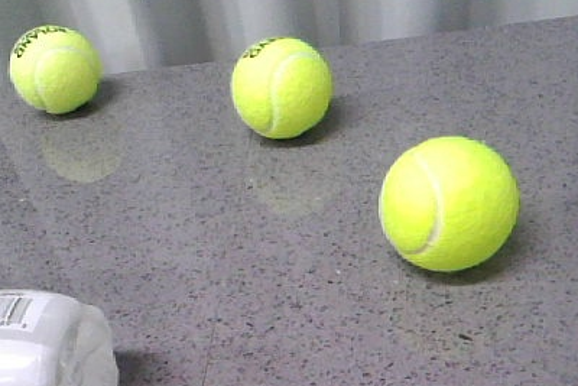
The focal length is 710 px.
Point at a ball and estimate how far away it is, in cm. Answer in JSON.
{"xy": [451, 195], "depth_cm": 33.0}
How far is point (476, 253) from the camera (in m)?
0.343
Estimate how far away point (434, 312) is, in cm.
34.6
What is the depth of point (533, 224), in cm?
38.7
